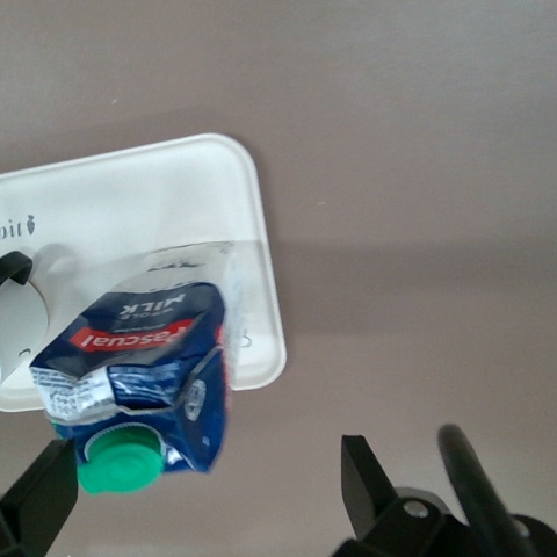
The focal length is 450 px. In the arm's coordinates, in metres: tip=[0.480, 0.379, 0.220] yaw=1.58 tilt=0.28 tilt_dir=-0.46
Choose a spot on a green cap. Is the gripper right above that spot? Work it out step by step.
Green cap: at (125, 458)
Going straight down, the gripper lands at: (223, 384)
Offset right in the picture ≈ -0.028 m
Offset up in the picture ≈ 0.000 m
Picture right, in the arm's axes = (cos(yaw), sin(yaw)) = (cos(1.58), sin(1.58)) = (-0.009, 1.000)
Picture up, in the arm's axes = (-sin(yaw), cos(yaw)) = (-1.000, -0.009)
Move = offset right × picture right + offset up × picture up = -0.028 × (-0.009, 1.000) + 0.000 × (-1.000, -0.009) = (0.000, -0.028) m
Target = tip + move = (0.480, 0.379) + (0.000, -0.028) = (0.480, 0.351) m
Length of the move = √(0.000² + (-0.028)²) = 0.028 m
Lined up (within 0.02 m)? 0.028 ≥ 0.02, so no
